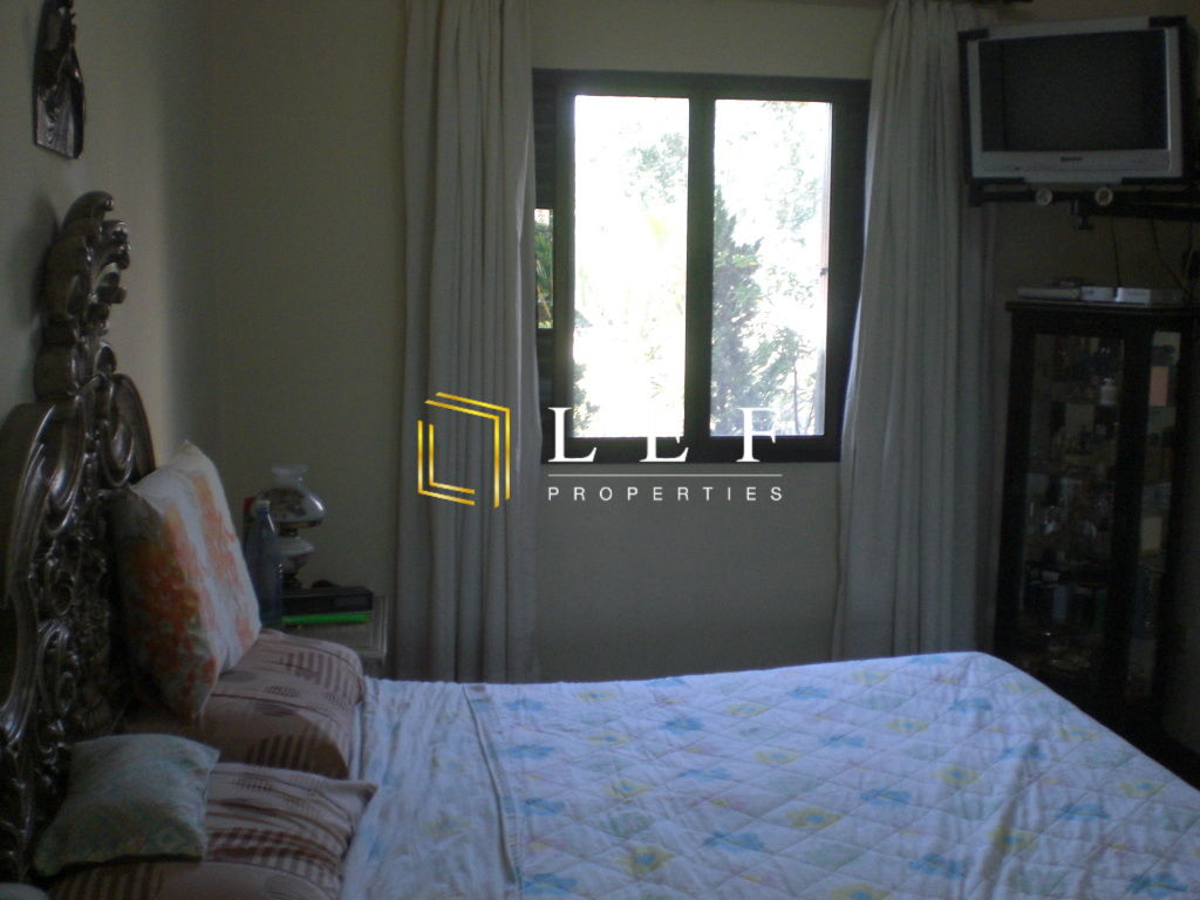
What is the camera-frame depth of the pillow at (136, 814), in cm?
179.6
